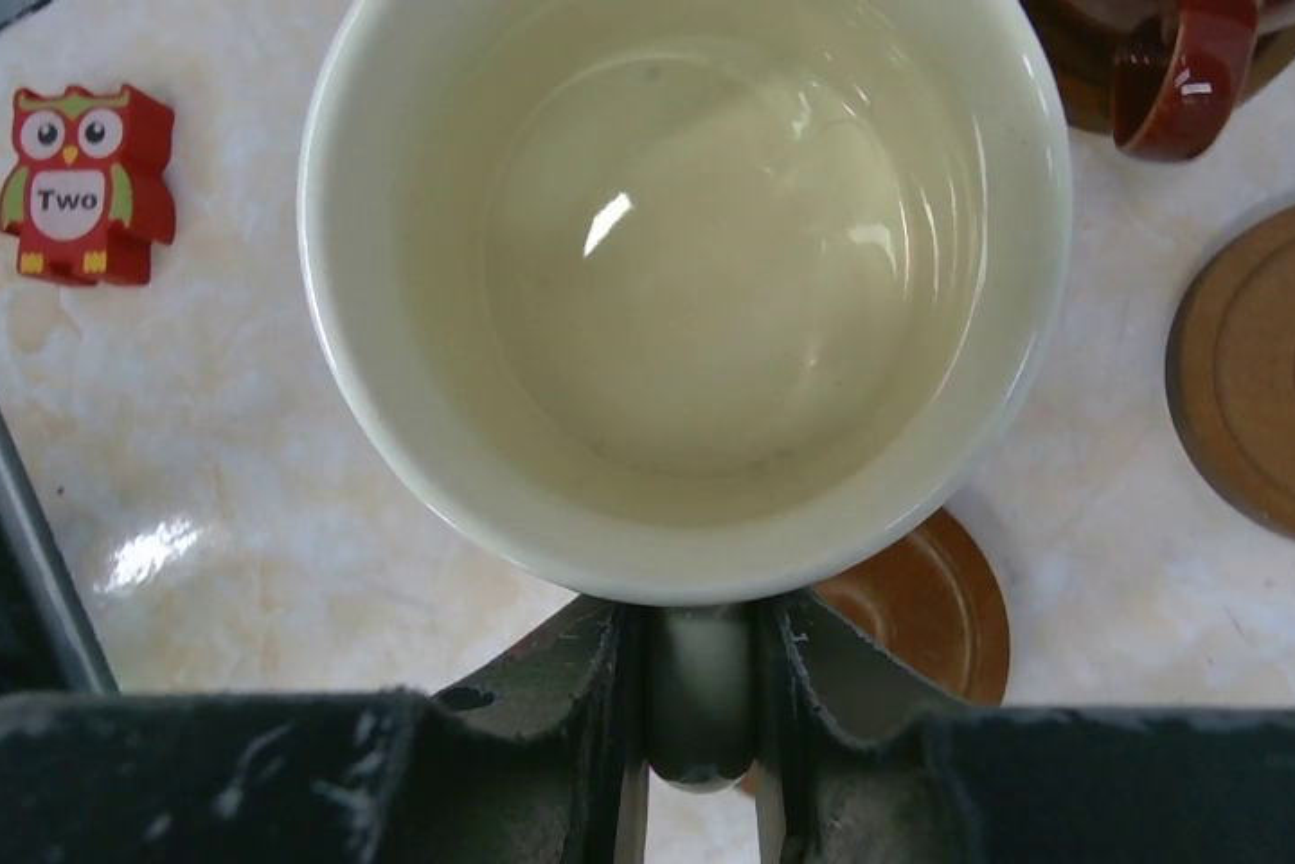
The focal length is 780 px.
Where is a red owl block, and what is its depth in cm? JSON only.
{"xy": [85, 186], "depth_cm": 27.4}
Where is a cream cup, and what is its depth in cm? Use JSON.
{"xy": [684, 270], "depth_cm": 11.9}
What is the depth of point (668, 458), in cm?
11.8
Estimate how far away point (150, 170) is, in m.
0.28
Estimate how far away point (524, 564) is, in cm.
9.5
